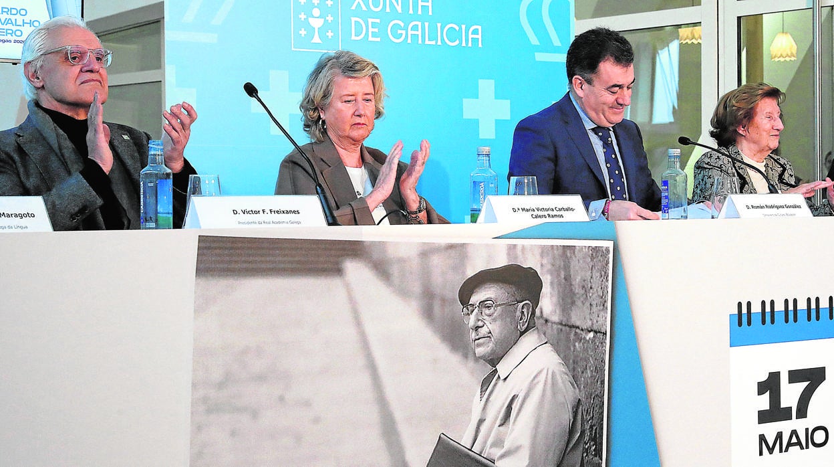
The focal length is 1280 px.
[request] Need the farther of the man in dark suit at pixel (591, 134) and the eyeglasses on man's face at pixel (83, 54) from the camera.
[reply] The man in dark suit
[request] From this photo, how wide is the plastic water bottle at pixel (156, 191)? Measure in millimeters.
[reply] 69mm
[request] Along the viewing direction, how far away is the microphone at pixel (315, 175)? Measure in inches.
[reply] 112.6in
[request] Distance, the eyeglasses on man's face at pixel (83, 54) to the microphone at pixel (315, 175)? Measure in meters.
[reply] 0.733m
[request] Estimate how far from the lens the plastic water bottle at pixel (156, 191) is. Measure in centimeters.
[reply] 263.3cm
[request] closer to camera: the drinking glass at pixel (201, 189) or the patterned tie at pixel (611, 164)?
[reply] The drinking glass
